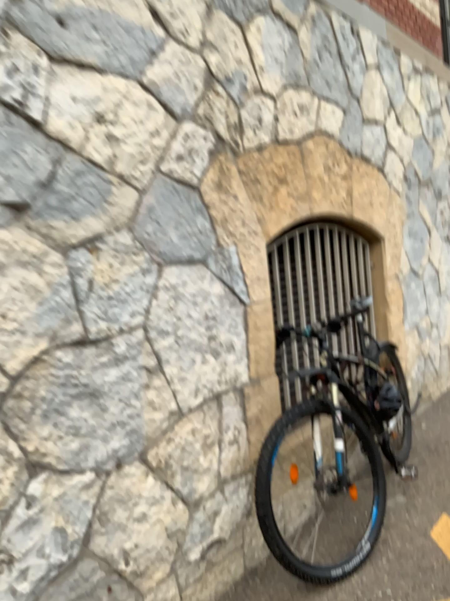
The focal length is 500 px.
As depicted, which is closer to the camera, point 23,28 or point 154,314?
point 23,28

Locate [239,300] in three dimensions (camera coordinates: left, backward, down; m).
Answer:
(-0.07, -2.17, 0.03)

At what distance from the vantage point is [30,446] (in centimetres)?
144

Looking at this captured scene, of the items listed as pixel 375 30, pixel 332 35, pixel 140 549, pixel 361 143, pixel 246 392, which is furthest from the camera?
pixel 375 30

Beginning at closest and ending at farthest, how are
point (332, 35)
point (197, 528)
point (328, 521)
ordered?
point (197, 528), point (328, 521), point (332, 35)

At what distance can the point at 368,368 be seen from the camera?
2771 millimetres

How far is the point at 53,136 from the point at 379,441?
6.35ft

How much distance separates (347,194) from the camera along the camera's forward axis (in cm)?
300

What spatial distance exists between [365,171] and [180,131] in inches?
65.4

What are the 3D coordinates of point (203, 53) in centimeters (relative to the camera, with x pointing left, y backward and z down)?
(8, -204, -97)

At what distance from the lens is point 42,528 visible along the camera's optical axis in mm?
1457

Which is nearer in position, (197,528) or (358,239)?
(197,528)

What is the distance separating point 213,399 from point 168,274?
1.80 ft

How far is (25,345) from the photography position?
1434 mm

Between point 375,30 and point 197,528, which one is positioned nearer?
point 197,528

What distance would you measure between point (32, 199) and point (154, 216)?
474mm

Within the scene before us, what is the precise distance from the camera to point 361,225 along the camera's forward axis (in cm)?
317

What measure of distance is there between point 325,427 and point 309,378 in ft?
0.81

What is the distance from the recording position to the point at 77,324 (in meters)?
1.58

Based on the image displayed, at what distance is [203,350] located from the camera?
79.1 inches

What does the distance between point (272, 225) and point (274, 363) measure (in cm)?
65

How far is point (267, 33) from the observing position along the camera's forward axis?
94.3 inches

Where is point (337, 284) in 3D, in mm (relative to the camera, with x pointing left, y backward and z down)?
(-692, -3066, -60)
